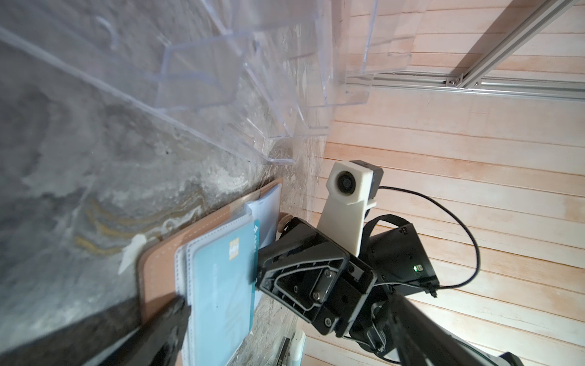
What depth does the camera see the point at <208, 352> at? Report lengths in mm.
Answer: About 119 mm from the camera.
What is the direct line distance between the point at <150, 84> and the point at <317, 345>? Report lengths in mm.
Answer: 890 mm
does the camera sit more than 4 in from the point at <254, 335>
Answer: Yes.
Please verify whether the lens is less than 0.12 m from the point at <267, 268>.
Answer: No.
